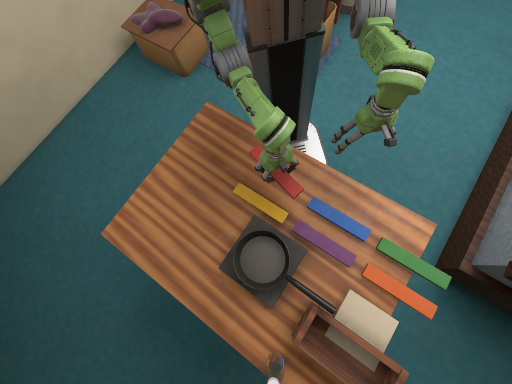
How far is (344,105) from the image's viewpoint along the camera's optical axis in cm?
184.6

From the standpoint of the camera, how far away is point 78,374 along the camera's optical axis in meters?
1.52

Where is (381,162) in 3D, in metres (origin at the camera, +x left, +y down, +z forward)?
(-0.900, -0.211, 1.680)

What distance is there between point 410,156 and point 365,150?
1.000ft

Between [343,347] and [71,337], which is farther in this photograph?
[71,337]

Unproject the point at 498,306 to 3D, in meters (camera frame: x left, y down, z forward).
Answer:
(-1.402, 0.662, 1.355)

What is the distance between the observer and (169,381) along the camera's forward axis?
1.44 meters

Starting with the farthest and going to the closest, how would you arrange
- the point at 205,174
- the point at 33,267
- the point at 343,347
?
the point at 33,267, the point at 205,174, the point at 343,347

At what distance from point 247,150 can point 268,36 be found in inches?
15.66

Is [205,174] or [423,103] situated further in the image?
[423,103]

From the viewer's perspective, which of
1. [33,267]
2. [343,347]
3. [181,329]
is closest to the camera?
[343,347]

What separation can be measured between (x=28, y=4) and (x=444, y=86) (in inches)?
119.85

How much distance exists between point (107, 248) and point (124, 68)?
1.68 meters

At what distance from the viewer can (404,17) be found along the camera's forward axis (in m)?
2.02

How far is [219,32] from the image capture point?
0.62m

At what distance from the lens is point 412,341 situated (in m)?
1.36

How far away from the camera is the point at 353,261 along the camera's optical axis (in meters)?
0.76

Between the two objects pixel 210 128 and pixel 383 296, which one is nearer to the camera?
pixel 383 296

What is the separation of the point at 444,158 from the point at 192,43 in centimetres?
212.9

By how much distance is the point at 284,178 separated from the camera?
29.59 inches

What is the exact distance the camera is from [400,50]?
16.34 inches

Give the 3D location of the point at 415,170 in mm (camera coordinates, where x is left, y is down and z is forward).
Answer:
(-1113, -150, 1635)

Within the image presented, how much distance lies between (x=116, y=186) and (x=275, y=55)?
1630 mm
